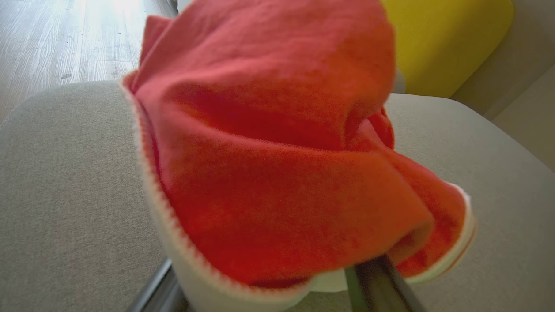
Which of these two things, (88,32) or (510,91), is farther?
(88,32)

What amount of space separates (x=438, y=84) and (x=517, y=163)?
0.415 metres

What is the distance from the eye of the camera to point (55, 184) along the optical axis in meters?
0.162

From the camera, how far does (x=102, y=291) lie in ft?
0.408

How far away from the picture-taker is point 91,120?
21.0cm

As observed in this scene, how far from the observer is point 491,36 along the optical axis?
0.657 metres

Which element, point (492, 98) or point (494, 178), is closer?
point (494, 178)

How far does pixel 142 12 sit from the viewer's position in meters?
1.242

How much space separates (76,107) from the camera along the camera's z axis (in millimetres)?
219

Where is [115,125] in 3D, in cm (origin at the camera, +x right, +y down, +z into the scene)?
(-15.9, -2.9, 21.0)

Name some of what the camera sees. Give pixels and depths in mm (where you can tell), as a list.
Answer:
- grey seat (59,181): 164 mm
- clothing (266,151)
- yellow cushion (443,36): 648 mm

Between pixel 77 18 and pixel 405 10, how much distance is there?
142.8 centimetres

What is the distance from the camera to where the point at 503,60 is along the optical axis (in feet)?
2.345

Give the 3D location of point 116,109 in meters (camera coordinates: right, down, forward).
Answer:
(-0.169, -0.049, 0.225)

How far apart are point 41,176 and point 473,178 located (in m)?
0.513

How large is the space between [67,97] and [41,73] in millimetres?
779

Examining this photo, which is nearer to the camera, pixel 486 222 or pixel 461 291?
pixel 461 291

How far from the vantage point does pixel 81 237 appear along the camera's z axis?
0.463 feet
